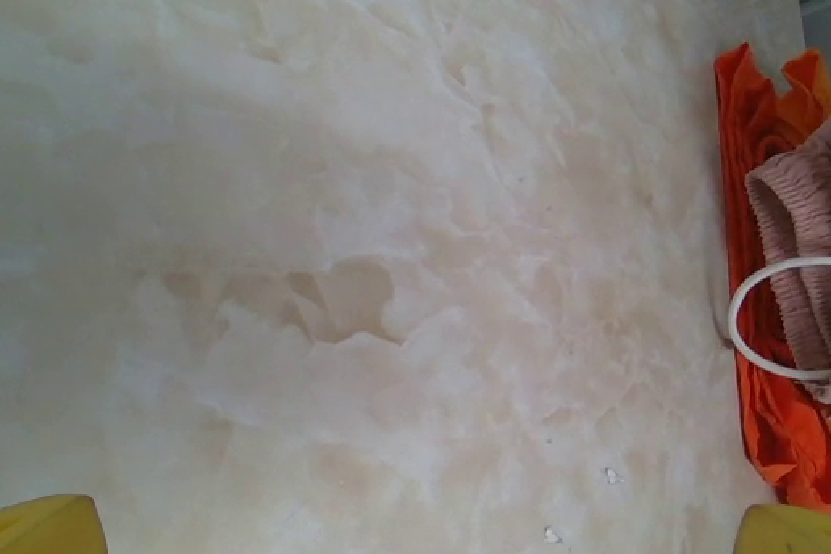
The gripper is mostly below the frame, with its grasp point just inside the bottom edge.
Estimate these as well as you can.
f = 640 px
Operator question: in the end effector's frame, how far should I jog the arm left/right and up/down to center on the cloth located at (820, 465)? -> 25.3 centimeters to the right, 19.4 centimeters down
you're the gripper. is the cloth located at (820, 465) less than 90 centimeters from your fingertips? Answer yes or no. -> yes
